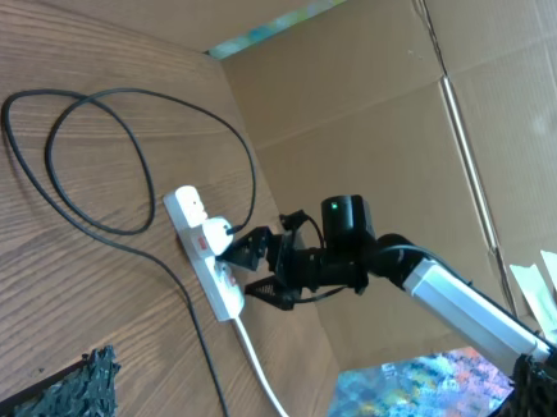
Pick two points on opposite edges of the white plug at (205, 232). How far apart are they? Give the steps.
Real span: about 20.2 cm
Edge pixels: (184, 187), (241, 310)
Apparent span = sqrt((241 - 184)^2 + (310 - 187)^2) = 136 px
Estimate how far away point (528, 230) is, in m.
0.880
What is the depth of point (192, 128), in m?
0.719
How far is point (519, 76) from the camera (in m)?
0.811
